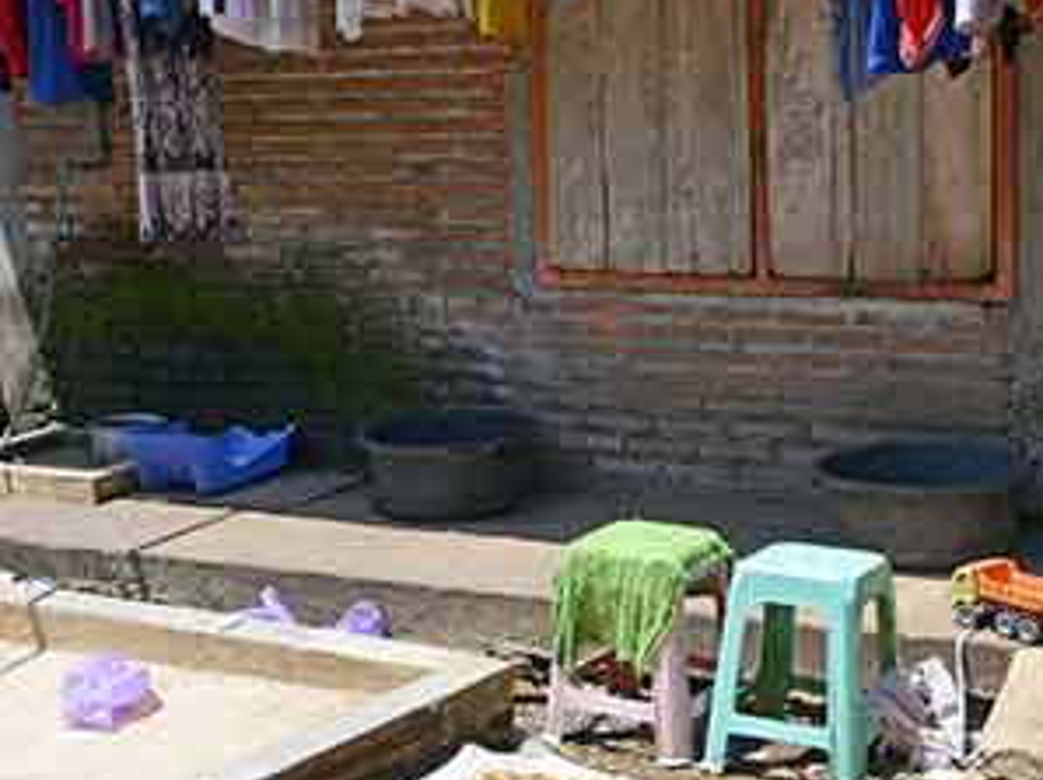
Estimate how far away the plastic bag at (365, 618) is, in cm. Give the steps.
Opposite edges: (334, 623), (389, 624)
Actual span ≈ 19.3 cm
Apparent span = sqrt((389 - 334)^2 + (624 - 623)^2) = 55 px
Focal length ≈ 2050 px
Distance = focal length * actual span / apparent span = 2050 * 19.3 / 55 = 719.4 cm
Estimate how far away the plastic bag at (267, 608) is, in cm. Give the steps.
Opposite edges: (243, 615), (295, 615)
Actual span ≈ 18.8 cm
Apparent span = 295 - 243 = 52 px
Distance = focal length * actual span / apparent span = 2050 * 18.8 / 52 = 741.2 cm
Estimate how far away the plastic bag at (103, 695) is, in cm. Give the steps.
Opposite edges: (59, 698), (160, 698)
Actual span ≈ 31.7 cm
Apparent span = 160 - 59 = 101 px
Distance = focal length * actual span / apparent span = 2050 * 31.7 / 101 = 643.4 cm
